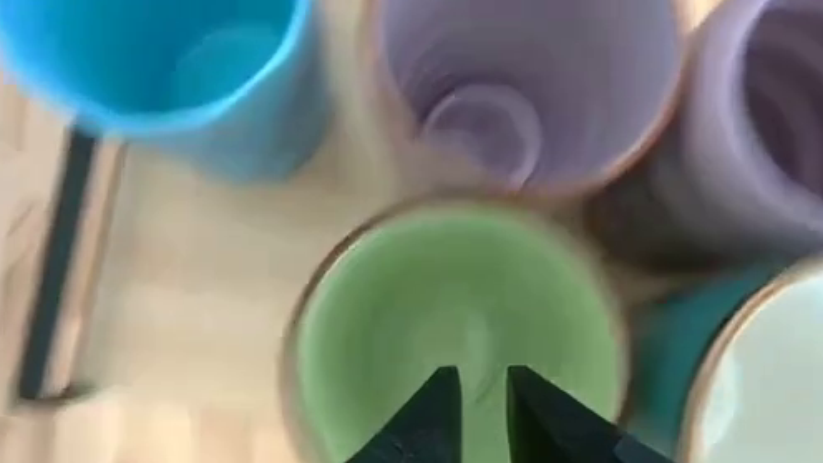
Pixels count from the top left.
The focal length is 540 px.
If the blue mug at (181,72) and the ribbed purple mug at (812,163) swapped places, would the blue mug at (181,72) end up farther left in the picture?
No
If you numbered the ribbed purple mug at (812,163) and the blue mug at (181,72) from right to left, which would get number 1: the ribbed purple mug at (812,163) or the blue mug at (181,72)?
The ribbed purple mug
If you read the image row by row starting at the bottom edge, which of the ribbed purple mug at (812,163) or the blue mug at (181,72) comes up first?
The ribbed purple mug
